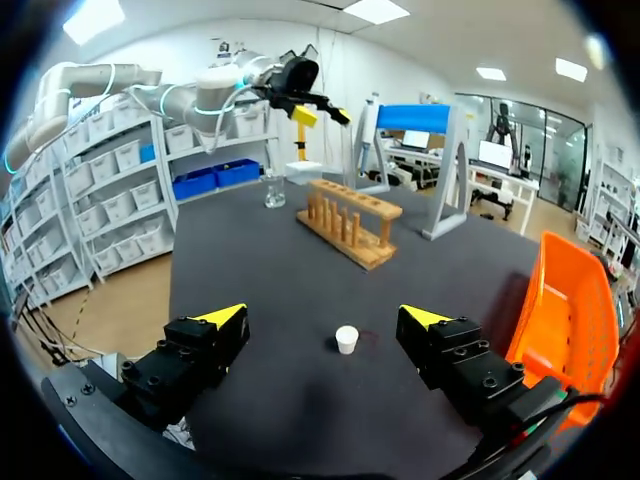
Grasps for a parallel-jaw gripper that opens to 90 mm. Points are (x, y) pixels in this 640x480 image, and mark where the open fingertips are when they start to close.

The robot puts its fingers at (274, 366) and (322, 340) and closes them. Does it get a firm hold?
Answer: No

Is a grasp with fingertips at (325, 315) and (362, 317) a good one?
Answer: No

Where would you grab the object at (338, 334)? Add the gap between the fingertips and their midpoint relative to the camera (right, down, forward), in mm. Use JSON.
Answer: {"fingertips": [[325, 344], [367, 345]], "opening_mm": 43, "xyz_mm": [22, 113, 193]}

